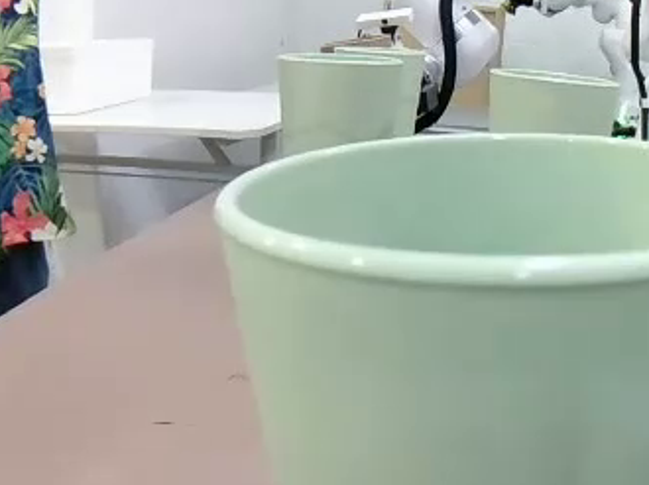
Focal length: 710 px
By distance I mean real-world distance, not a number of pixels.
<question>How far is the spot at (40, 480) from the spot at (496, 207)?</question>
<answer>Best guess: 9.9 inches.</answer>
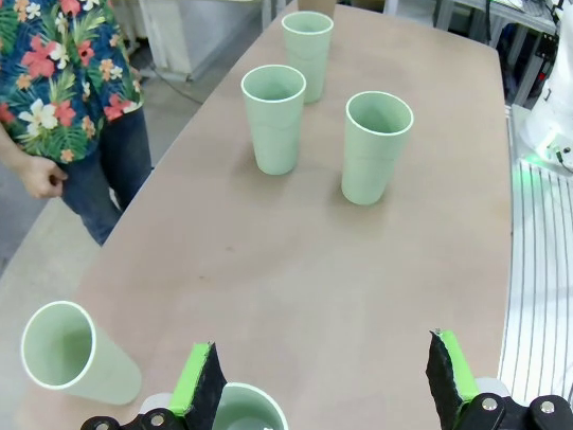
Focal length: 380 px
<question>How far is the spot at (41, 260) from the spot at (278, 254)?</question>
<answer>Best guess: 61.1 inches.</answer>
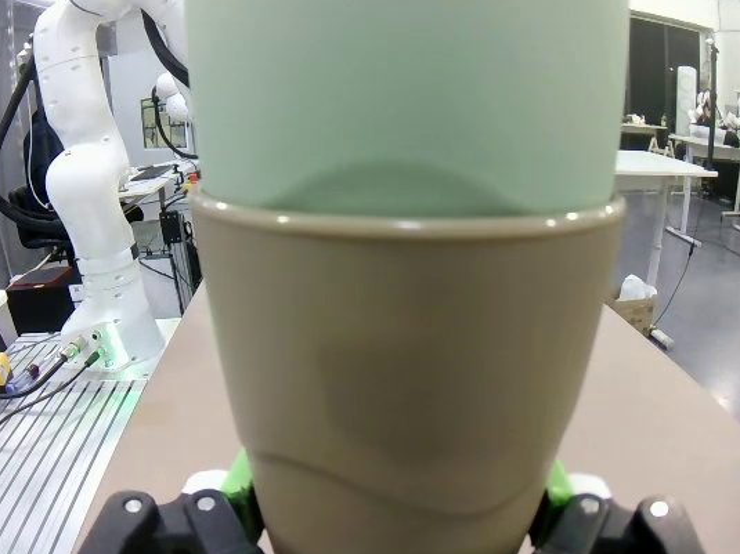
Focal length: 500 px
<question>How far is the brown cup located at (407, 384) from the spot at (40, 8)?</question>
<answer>Best guess: 214.5 inches.</answer>
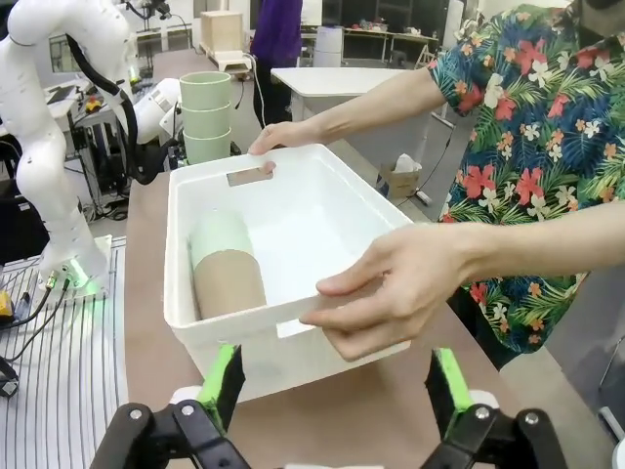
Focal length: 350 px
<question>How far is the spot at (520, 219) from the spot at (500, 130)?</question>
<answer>Best guess: 6.2 inches.</answer>
